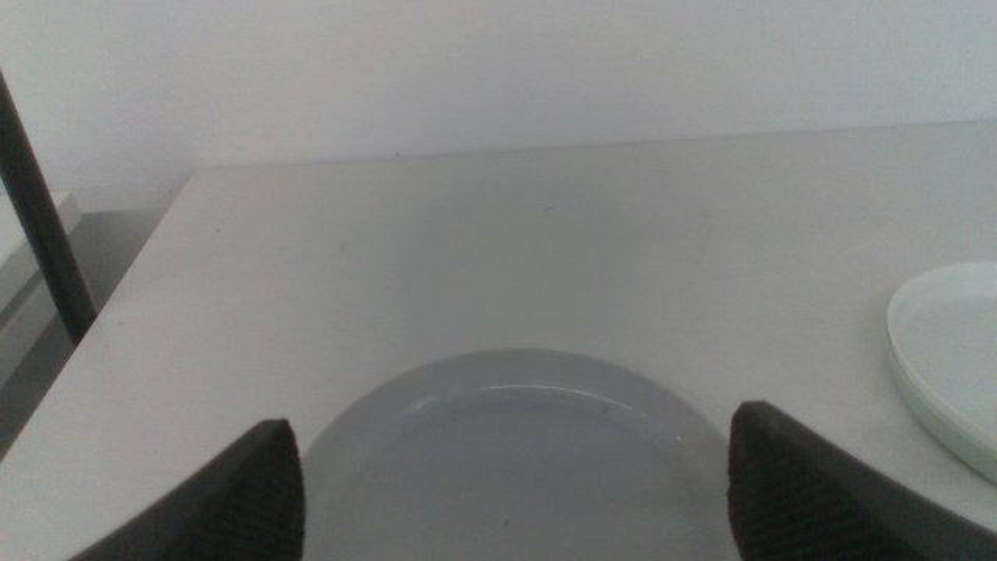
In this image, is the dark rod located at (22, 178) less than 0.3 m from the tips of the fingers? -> No
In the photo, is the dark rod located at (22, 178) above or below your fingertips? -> Above
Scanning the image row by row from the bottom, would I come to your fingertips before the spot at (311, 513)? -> No
